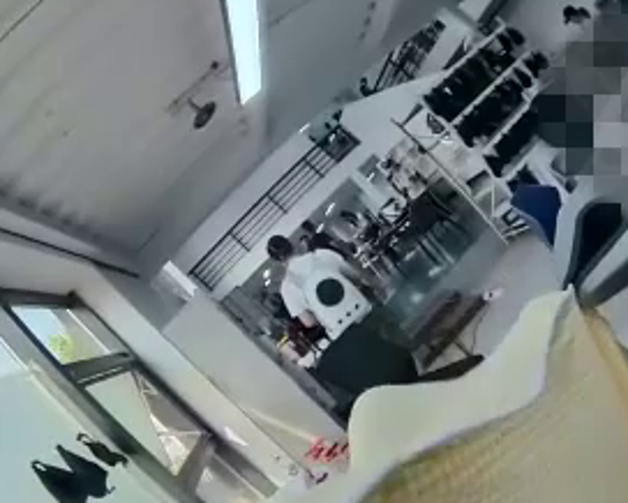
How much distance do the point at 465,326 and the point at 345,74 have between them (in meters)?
2.976

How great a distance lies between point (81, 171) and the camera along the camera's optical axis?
6.562ft

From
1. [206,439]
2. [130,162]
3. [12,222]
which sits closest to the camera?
[12,222]

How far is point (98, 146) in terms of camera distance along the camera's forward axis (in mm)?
1992

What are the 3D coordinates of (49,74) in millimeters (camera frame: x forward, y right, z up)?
(1378, -1159, 920)

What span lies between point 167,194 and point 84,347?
5.782 ft

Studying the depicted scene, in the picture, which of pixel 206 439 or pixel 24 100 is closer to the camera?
pixel 24 100

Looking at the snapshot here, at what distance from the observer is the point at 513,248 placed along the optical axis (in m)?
3.781

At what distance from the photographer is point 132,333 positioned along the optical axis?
220.1 centimetres

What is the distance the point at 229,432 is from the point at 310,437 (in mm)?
585

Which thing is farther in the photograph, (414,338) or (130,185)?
(414,338)

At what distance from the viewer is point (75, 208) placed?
84.90 inches

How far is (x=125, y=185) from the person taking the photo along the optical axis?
2.536 meters

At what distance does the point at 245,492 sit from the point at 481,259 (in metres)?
3.373

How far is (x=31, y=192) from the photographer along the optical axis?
1.699 m

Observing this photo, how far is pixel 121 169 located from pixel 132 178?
0.202 meters

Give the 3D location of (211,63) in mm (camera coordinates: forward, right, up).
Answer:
(2392, -659, 1346)

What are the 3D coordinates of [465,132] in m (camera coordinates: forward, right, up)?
(3.633, 1.528, 1.252)

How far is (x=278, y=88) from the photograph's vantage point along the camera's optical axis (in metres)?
3.522

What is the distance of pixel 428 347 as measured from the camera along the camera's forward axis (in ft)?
10.305

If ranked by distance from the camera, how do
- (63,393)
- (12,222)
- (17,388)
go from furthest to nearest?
(12,222)
(63,393)
(17,388)

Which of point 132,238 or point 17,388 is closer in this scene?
point 17,388

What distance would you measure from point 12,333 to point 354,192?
4.547m
